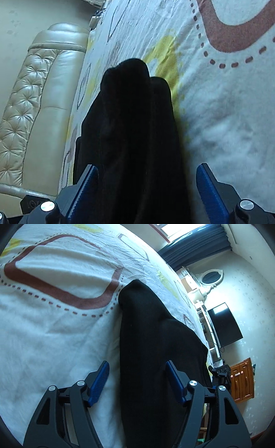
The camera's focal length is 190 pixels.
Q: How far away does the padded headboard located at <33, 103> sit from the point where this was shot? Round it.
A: 130 centimeters.
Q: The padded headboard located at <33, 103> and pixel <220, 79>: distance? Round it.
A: 145 centimeters.
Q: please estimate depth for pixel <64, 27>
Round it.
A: 168 centimeters.
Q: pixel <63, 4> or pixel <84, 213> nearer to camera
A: Pixel <84, 213>.
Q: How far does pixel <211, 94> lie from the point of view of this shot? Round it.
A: 13 centimeters.
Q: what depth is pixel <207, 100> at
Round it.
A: 13 centimeters.
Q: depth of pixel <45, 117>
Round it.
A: 126 centimeters.
